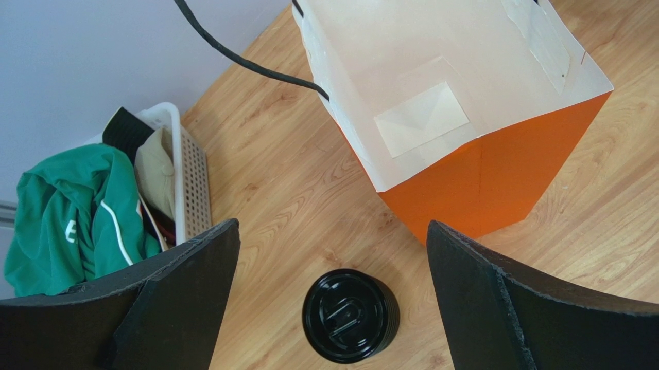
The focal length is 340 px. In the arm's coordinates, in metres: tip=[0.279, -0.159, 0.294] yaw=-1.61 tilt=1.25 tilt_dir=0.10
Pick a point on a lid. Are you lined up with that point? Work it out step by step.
Lid: at (346, 310)
Spot straight below the gripper: (427, 279)
Offset right in the image ≈ -0.074 m
Offset up in the image ≈ -0.035 m
Image right, in the arm's axes = (cos(yaw), sin(yaw)) = (cos(-1.61), sin(-1.61)) = (-0.039, -0.999)
Image up, in the arm's axes = (-sin(yaw), cos(yaw)) = (0.999, -0.039)
Move = offset right × image right + offset up × image up = -0.074 × (-0.039, -0.999) + (-0.035) × (0.999, -0.039) = (-0.032, 0.075) m
New position = tip + move = (0.279, -0.159) + (-0.032, 0.075) = (0.247, -0.084) m
Distance to move = √((-0.032)² + 0.075²) = 0.082 m
Lined up (within 0.02 m)? 0.082 ≥ 0.02, so no
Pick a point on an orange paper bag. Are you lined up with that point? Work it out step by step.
Orange paper bag: at (463, 81)
Spot straight below the gripper: (427, 279)
Offset right in the image ≈ 0.070 m
Offset up in the image ≈ 0.242 m
Image right, in the arm's axes = (cos(yaw), sin(yaw)) = (cos(-1.61), sin(-1.61)) = (-0.039, -0.999)
Image up, in the arm's axes = (-sin(yaw), cos(yaw)) = (0.999, -0.039)
Move = offset right × image right + offset up × image up = 0.070 × (-0.039, -0.999) + 0.242 × (0.999, -0.039) = (0.239, -0.079) m
New position = tip + move = (0.279, -0.159) + (0.239, -0.079) = (0.518, -0.238) m
Distance to move = √(0.239² + (-0.079)²) = 0.252 m
Lined up (within 0.02 m)? 0.252 ≥ 0.02, so no
